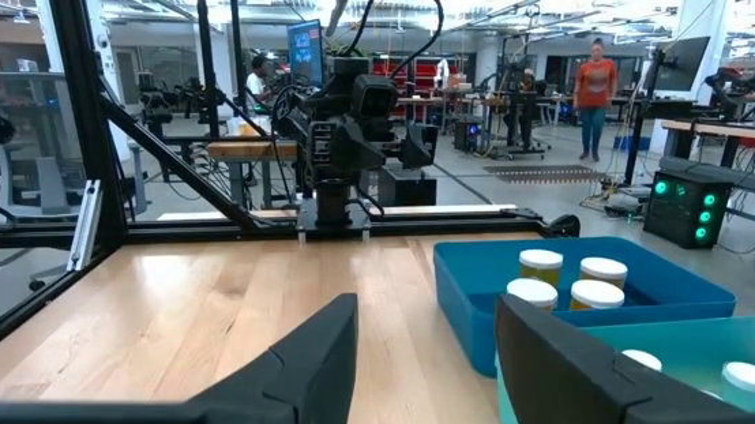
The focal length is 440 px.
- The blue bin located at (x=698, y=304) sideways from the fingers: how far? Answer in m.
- right 0.265 m
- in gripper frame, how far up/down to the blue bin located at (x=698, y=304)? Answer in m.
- down 0.126 m
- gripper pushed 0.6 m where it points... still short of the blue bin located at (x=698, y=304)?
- no
